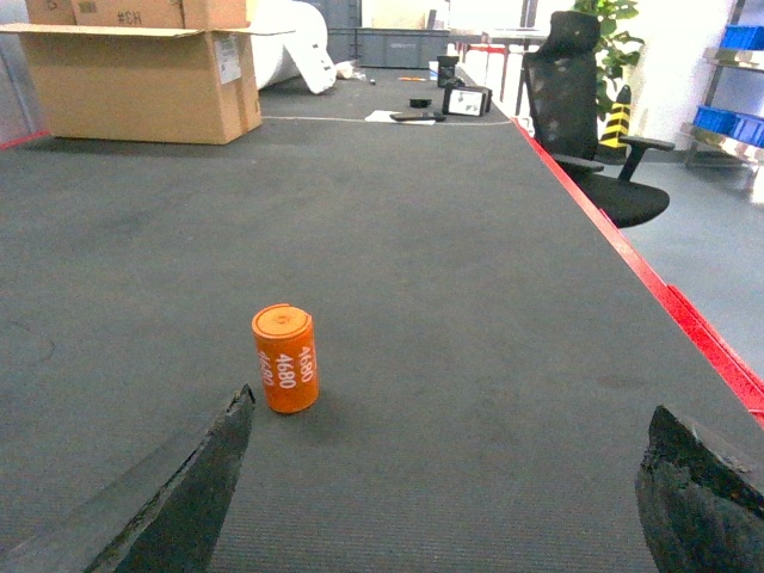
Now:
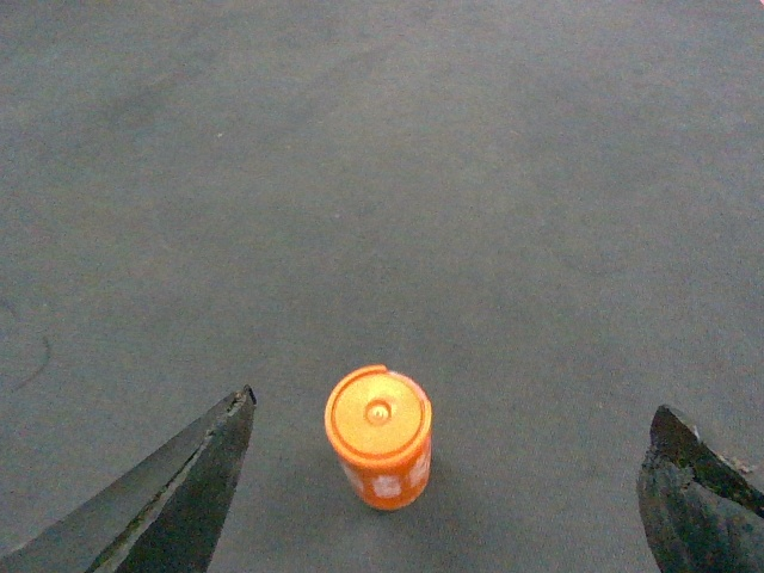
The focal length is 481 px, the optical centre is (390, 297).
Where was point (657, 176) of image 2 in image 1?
[483, 259]
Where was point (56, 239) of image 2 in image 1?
[64, 290]
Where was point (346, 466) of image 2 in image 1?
[262, 348]
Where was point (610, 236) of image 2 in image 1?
[448, 287]
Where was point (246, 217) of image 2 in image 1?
[206, 279]
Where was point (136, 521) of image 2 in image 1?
on the gripper
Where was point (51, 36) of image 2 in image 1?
[63, 184]
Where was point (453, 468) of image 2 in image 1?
[333, 391]
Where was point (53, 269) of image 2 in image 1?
[61, 306]
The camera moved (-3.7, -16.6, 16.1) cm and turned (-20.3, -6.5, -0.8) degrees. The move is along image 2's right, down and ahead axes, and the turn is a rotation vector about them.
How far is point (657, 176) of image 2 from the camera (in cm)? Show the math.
Match in image 1: (483, 259)
Lens distortion: small
With the camera's turn undone = (483, 259) rotated by (20.3, 6.5, 0.8) degrees = (556, 72)
Disparity in y = 72 - 176 = -104 px
Pixels from centre = 72 - 297 = -225 px
Depth = (focal length * move down - pixels from centre * move ahead) / disparity = (481 * (-16.6) - (-225) * 16.1) / (-104) = (-7984.6 - (-3622.5)) / (-104) = -4362.1 / (-104) = 41.9 cm
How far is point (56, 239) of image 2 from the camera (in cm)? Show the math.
Match in image 1: (64, 290)
Lens distortion: small
With the camera's turn undone = (64, 290) rotated by (20.3, 6.5, 0.8) degrees = (121, 113)
Disparity in y = 113 - 239 = -126 px
Pixels from centre = 113 - 297 = -184 px
Depth = (focal length * move down - pixels from centre * move ahead) / disparity = (481 * (-16.6) - (-184) * 16.1) / (-126) = (-7984.6 - (-2962.4)) / (-126) = -5022.2 / (-126) = 39.9 cm
